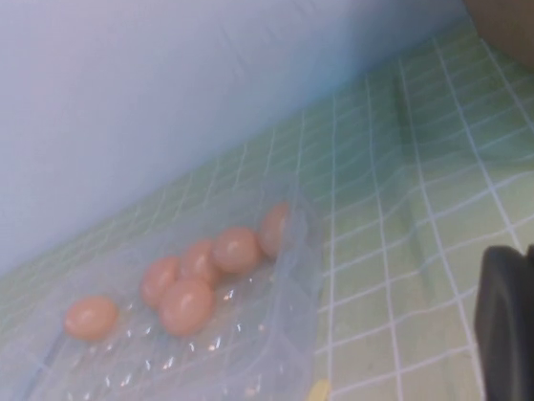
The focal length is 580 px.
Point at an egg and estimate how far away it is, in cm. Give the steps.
Position in the image: (187, 304)
Edge pixels: (165, 328), (208, 285)
Apparent span = √((208 − 165)² + (328 − 285)²) = 61 px
Physical span ≈ 4.9 cm
Depth = focal length × physical span ÷ apparent span = 580 × 4.9 ÷ 61 = 46.6 cm
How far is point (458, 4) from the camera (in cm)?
67.4
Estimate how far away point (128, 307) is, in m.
0.60
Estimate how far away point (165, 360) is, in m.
0.49
